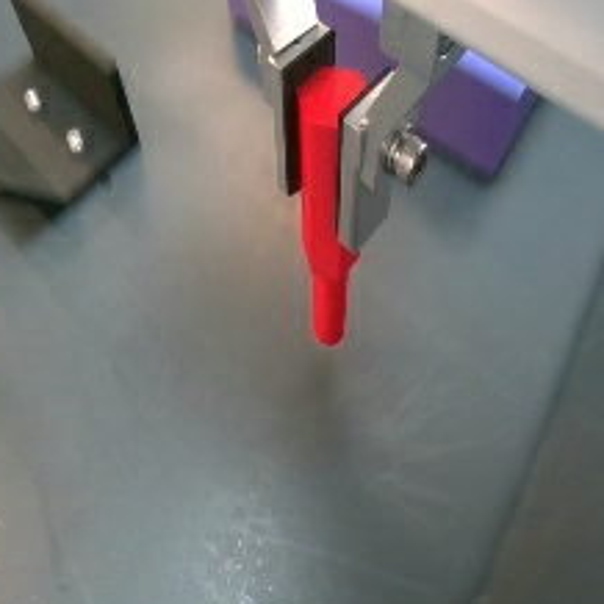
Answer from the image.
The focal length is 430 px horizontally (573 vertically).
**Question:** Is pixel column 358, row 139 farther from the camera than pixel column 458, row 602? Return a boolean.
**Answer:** False

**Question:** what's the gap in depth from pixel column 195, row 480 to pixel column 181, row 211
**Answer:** About 6.7 cm

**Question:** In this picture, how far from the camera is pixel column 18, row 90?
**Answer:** About 30.8 cm

